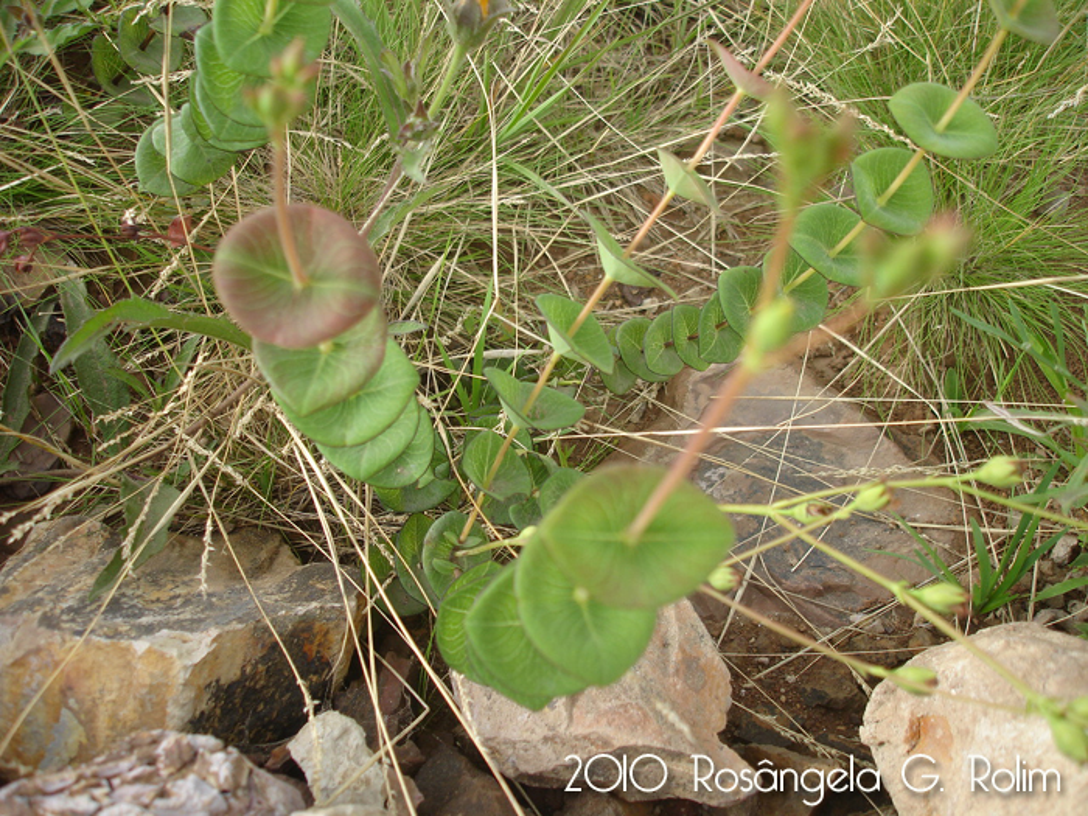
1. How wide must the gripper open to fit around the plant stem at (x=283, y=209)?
0.2 centimeters
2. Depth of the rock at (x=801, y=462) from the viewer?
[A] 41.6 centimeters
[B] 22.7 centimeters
[A] 41.6 centimeters
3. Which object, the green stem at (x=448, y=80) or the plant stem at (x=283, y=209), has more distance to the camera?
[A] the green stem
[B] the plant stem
[A] the green stem
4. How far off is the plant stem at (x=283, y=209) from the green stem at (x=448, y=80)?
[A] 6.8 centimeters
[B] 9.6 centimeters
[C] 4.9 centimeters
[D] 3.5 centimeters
[B] 9.6 centimeters
